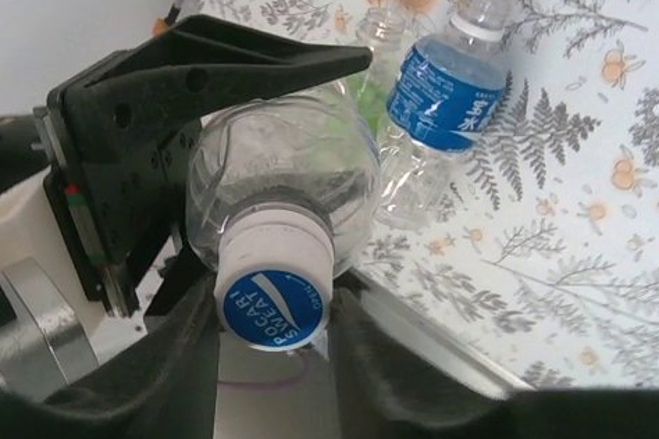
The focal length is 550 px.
Would a 4 centimetres slot accommodate the white cap located at (277,253) widthwise? (yes/no)
yes
How far from the camera would you say the white cap located at (277,253) is? Answer in cm. A rough figure will do. Write numbers in words.
thirteen centimetres
The bottle located at (284,170) — how wide is it in reality? Answer in cm. A rough figure will do. Write numbers in words.
seven centimetres
Straight-line distance, the white cap located at (277,253) to the bottle located at (284,170)? Answer in cm. A rough figure will do. Write numbers in words.
five centimetres
